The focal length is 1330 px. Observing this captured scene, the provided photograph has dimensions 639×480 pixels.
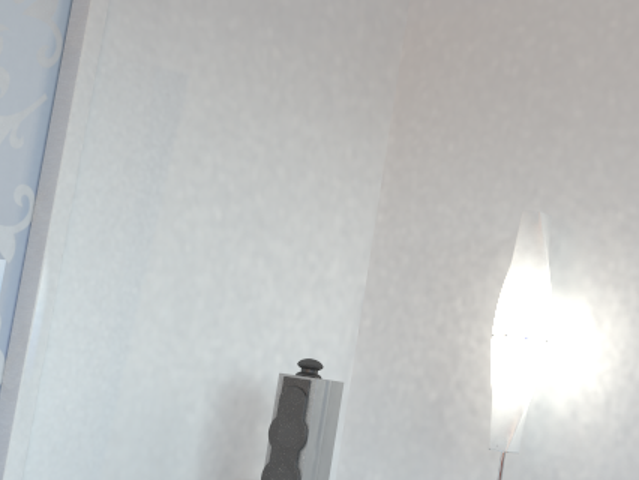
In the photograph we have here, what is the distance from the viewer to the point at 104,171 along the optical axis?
199 inches

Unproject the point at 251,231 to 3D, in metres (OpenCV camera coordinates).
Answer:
(-0.28, -0.03, 5.63)

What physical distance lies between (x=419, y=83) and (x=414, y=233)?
2.35 feet

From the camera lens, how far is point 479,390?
18.6 ft

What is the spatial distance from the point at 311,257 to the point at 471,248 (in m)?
0.71

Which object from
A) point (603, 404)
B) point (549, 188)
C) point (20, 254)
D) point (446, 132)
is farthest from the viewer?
point (446, 132)

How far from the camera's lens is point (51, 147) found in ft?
16.2

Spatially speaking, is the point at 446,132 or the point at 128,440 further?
the point at 446,132

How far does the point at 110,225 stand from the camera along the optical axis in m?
5.09

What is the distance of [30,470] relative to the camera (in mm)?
4886

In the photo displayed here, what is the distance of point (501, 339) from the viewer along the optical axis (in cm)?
512

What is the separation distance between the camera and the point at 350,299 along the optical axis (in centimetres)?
611

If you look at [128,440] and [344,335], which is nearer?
[128,440]

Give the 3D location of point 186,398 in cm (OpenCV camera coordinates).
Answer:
(-53, 63, 541)

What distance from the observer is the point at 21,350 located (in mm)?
4842

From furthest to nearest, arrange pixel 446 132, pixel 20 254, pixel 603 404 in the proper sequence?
pixel 446 132, pixel 603 404, pixel 20 254

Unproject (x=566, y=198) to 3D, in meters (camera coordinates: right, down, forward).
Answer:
(1.04, -0.17, 5.54)

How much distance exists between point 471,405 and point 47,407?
179 centimetres

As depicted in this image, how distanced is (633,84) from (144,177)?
2.02 m

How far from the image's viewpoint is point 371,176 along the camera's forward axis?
6.18 metres

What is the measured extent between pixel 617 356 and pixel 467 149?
123cm

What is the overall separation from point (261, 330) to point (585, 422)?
1421 millimetres

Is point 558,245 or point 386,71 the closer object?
point 558,245
